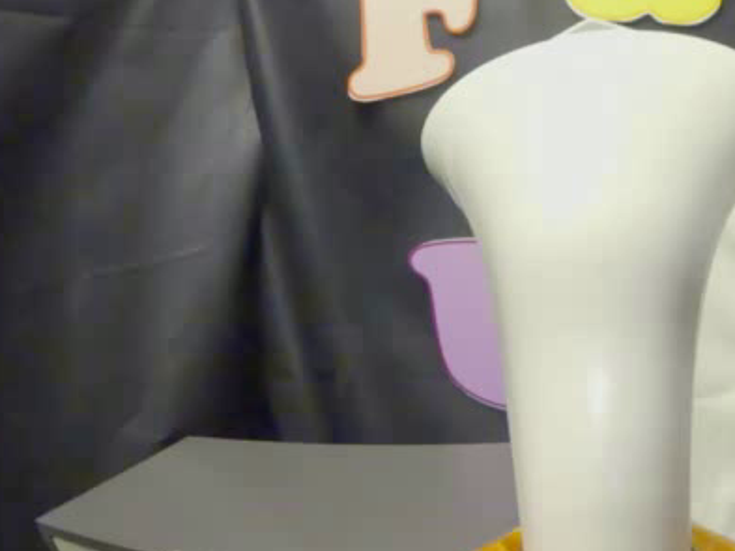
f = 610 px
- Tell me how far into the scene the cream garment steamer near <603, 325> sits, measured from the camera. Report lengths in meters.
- 0.102 meters
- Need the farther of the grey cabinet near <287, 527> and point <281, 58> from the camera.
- Point <281, 58>
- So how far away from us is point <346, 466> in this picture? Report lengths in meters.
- 0.627 meters
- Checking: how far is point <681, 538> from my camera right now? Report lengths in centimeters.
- 9.5 centimeters
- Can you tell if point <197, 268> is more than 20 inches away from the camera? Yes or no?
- Yes
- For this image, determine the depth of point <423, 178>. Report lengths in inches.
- 33.0 inches
